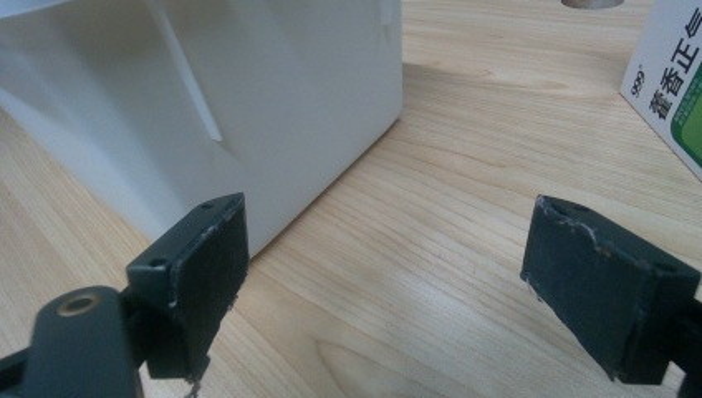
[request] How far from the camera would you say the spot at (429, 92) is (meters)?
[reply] 0.254 meters
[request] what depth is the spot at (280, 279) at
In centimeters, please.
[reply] 15.9 centimeters
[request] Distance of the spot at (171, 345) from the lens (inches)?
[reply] 2.7 inches
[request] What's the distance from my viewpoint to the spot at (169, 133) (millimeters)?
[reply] 110 millimeters
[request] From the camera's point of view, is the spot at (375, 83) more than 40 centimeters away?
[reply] No
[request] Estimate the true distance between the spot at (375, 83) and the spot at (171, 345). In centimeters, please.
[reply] 15.7 centimeters
